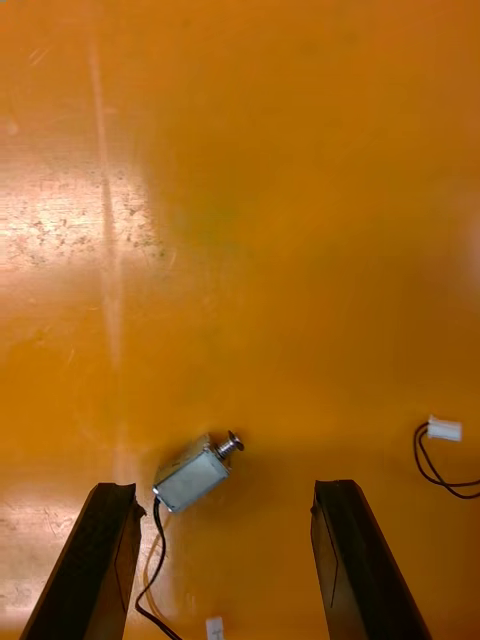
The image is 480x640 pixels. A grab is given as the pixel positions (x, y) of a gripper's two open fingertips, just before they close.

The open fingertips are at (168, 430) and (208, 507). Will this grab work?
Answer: Yes

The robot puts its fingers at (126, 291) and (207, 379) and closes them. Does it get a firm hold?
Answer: No

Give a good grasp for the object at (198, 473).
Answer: [[157, 425], [227, 508]]

